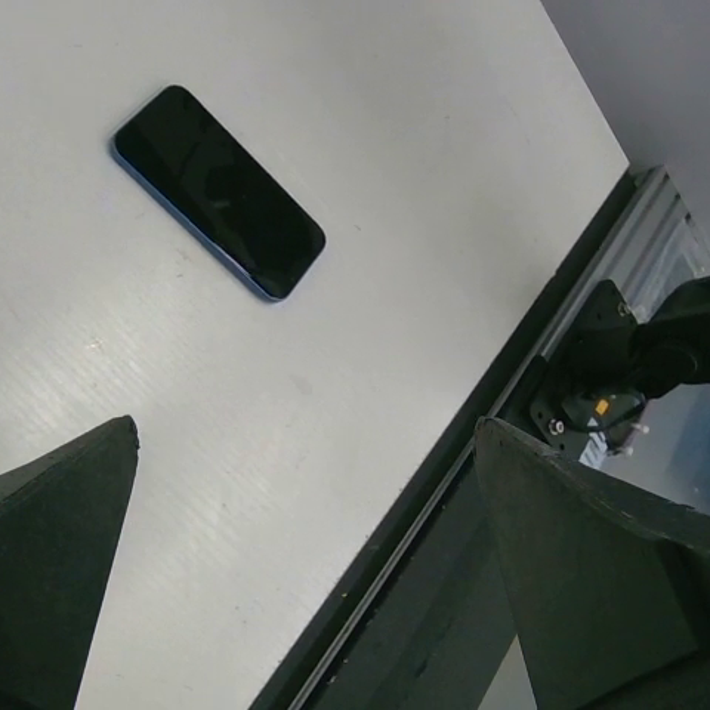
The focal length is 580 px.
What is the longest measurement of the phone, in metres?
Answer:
around 0.145 m
